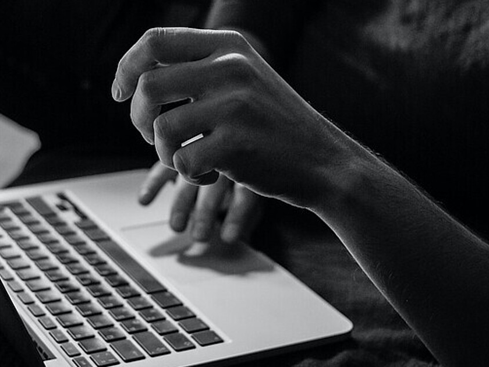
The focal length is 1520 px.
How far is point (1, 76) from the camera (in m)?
1.466
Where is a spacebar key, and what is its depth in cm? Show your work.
Position in the image: (131, 267)
Edge pixels: (101, 241), (159, 291)
Span in pixels = √((159 − 101)² + (291 − 241)²) = 77 px
True span ≈ 5.8 cm
Depth = focal length × true span ÷ span in pixels = 1520 × 5.8 ÷ 77 = 114.5 cm
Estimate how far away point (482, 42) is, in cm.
113.2
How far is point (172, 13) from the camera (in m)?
1.420
